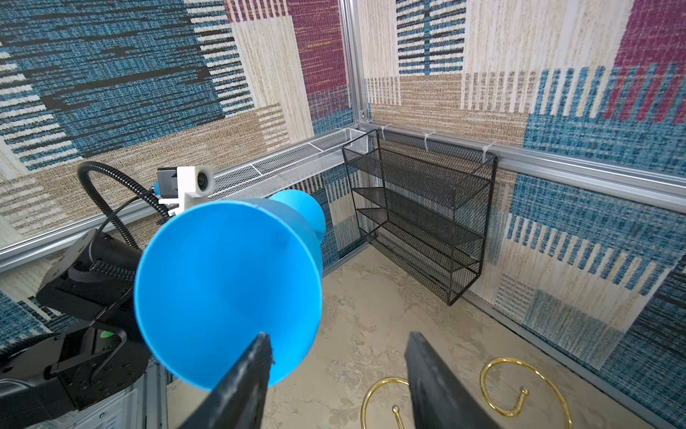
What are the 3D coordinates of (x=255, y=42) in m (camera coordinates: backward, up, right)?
(-0.526, 0.344, -0.182)

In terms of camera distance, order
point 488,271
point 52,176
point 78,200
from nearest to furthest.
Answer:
point 52,176 → point 78,200 → point 488,271

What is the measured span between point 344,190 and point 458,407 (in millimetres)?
760

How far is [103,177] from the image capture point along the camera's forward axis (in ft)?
1.505

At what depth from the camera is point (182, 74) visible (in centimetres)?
47.4

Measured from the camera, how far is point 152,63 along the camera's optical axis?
0.444 metres

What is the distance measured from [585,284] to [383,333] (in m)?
0.409

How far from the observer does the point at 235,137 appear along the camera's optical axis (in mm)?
568

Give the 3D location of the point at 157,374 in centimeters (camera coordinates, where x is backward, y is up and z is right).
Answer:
(-62.2, -39.1, -47.0)

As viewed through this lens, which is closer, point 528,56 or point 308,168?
point 528,56

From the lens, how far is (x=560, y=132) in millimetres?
378

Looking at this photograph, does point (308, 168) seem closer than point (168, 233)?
No

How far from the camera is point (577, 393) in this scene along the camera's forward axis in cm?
44.7

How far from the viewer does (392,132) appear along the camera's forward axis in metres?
0.617

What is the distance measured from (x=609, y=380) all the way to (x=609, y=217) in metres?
0.325

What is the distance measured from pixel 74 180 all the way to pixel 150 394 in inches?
19.19

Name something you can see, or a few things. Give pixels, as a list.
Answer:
- wine glass rack [386,386]
- blue wine glass [226,290]

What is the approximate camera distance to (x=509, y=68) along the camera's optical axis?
0.394 metres
